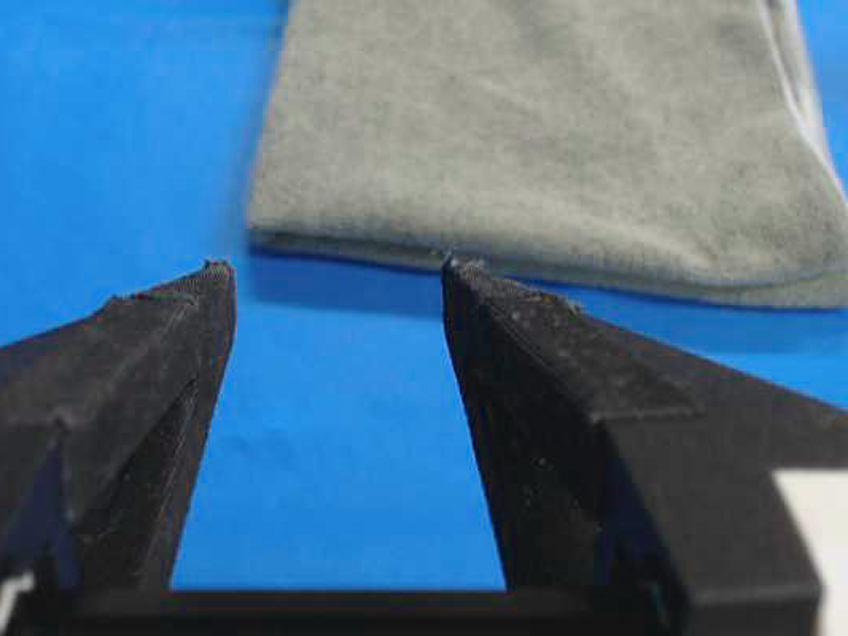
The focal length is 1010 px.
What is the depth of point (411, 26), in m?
0.463
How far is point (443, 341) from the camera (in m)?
0.372
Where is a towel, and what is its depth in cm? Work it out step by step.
Location: (546, 96)
Edges: (282, 50), (819, 116)
Apparent size = √((819 − 282)² + (116 − 50)²) = 541 px
Actual size ≈ 23.3 cm
Depth = focal length × actual size ÷ apparent size = 1010 × 23.3 ÷ 541 = 43.5 cm
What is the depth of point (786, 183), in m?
0.398
